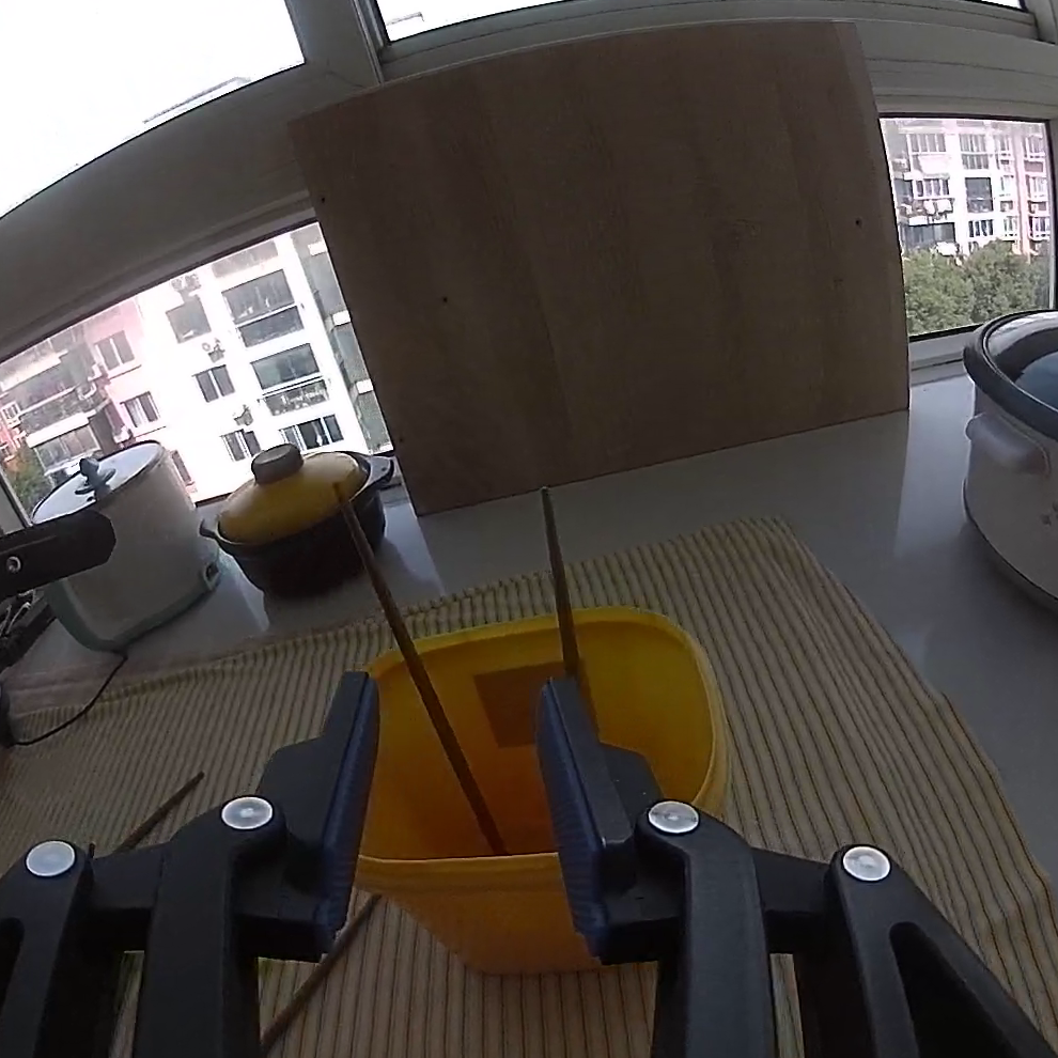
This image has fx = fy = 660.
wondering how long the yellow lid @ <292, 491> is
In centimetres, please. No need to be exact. 14
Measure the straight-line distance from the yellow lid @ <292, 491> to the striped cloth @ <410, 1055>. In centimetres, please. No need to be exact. 46
